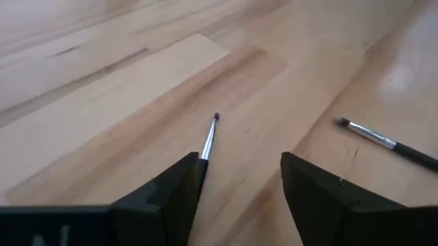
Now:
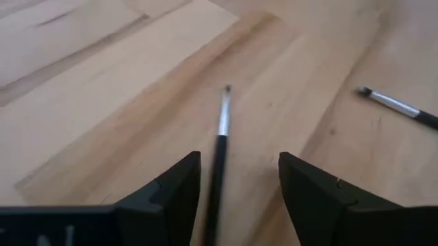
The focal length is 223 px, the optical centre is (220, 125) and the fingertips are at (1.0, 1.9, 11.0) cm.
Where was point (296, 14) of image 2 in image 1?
[284, 49]
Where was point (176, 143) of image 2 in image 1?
[156, 161]
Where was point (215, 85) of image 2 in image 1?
[200, 111]
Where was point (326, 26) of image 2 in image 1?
[312, 60]
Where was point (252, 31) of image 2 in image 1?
[240, 64]
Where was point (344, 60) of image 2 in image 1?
[326, 91]
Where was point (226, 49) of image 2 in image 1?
[213, 79]
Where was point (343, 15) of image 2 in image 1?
[331, 50]
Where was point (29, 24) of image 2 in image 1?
[40, 56]
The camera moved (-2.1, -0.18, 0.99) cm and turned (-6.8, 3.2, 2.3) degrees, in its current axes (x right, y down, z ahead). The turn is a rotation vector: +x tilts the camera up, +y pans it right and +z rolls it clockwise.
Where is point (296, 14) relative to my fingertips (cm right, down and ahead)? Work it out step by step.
Match in image 1: (284, 49)
Lens distortion: small
Without the rotation = (284, 49) rotated by (6.8, -3.2, -2.3) degrees = (270, 17)
Disparity in x = 270 − 296 = -26 px
Pixels from centre = 270 − 220 = 50 px
Depth = (focal length × move right − pixels from centre × move ahead) ÷ disparity = (223 × (-2.1) − 50 × 0.99) ÷ (-26) = (-468.3 − 49.5) ÷ (-26) = -517.8 ÷ (-26) = 19.9 cm
Right of the camera ≈ 6.9 cm
Down from the camera ≈ -10.0 cm
Offset = (right, down, depth) − fingertips = (6.9, -10.0, 19.9) − (1.0, 1.9, 11.0) = (5.9, -11.9, 8.9) cm
If I closed now, would that point be between the fingertips? no
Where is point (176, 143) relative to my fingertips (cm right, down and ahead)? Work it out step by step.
Match in image 1: (156, 161)
Lens distortion: small
Without the rotation = (156, 161) rotated by (6.8, -3.2, -2.3) degrees = (144, 137)
Disparity in x = 144 − 176 = -32 px
Pixels from centre = 144 − 220 = -76 px
Depth = (focal length × move right − pixels from centre × move ahead) ÷ disparity = (223 × (-2.1) − (-76) × 0.99) ÷ (-32) = (-468.3 − (-75.24)) ÷ (-32) = -393.06 ÷ (-32) = 12.3 cm
Right of the camera = (x − centre x) × depth ÷ focal length = (176 − 220) × 12.3 ÷ 223 = -2.4 cm
Down from the camera = (y − centre y) × depth ÷ focal length = (143 − 125) × 12.3 ÷ 223 = 1.0 cm
Offset = (right, down, depth) − fingertips = (-2.4, 1.0, 12.3) − (1.0, 1.9, 11.0) = (-3.4, -0.9, 1.3) cm
If I closed now, would that point be between the fingertips? no
